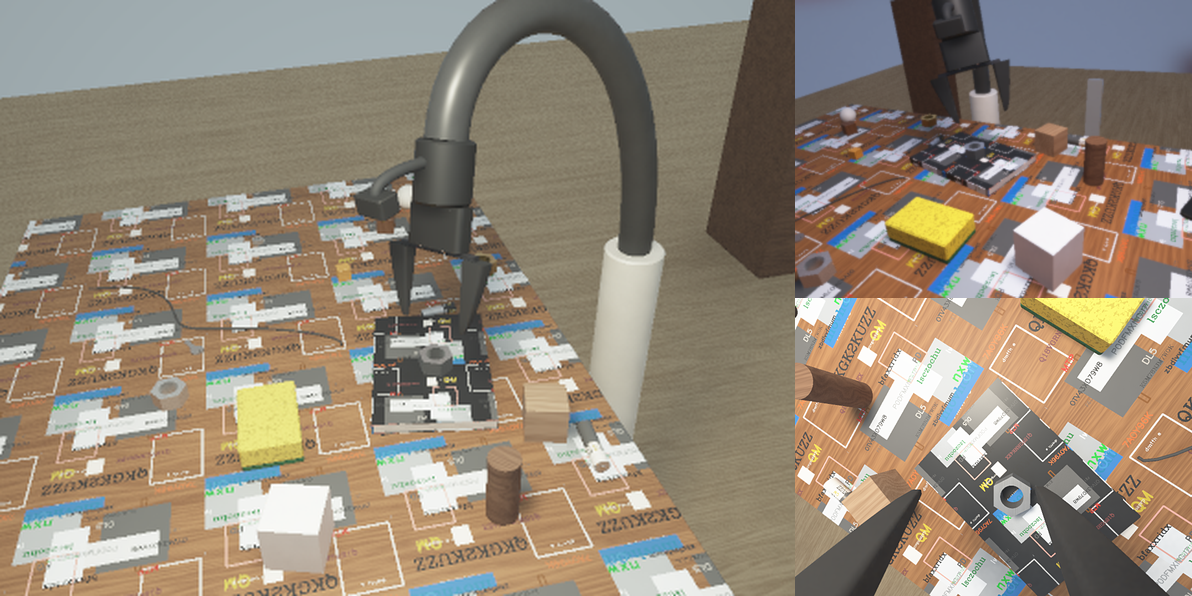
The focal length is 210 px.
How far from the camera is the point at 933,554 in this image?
10.92 inches

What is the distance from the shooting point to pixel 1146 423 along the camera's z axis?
230 millimetres

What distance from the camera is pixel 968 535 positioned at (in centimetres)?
26.8

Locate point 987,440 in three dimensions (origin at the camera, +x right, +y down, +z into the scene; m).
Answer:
(-0.007, -0.008, 0.242)

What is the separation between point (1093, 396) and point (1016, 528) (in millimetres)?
174

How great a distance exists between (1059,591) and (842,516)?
1.006 feet

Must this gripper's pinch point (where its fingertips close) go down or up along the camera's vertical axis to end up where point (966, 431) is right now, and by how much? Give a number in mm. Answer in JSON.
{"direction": "up", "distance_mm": 51}

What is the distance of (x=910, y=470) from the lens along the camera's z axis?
10.77 inches

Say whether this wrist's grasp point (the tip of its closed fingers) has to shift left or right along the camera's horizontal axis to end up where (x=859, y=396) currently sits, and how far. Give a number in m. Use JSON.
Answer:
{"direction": "left", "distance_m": 0.151}

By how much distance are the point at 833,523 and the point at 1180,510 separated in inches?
69.77

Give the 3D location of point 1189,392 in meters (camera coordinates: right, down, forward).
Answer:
(0.208, -0.058, 0.222)

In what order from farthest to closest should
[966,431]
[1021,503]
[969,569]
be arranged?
[969,569]
[966,431]
[1021,503]

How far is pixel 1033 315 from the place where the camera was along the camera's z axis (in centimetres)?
23.9

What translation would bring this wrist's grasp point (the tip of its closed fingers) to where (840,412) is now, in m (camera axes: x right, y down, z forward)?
(-0.195, -0.079, 0.128)

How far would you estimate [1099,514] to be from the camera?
0.230 m

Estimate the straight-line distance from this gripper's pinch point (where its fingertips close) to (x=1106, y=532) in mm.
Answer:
167

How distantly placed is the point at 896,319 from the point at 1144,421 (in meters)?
0.318

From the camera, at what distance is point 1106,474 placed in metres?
0.239

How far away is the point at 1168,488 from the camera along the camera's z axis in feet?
0.758

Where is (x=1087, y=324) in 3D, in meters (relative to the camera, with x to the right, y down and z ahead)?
(0.090, -0.118, 0.201)

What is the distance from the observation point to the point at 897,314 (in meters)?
0.262

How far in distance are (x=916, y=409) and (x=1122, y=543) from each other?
0.295 m

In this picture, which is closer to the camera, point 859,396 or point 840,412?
point 859,396

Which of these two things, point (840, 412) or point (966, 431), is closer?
point (966, 431)

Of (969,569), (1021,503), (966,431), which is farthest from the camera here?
(969,569)

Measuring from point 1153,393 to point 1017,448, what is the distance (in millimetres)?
159
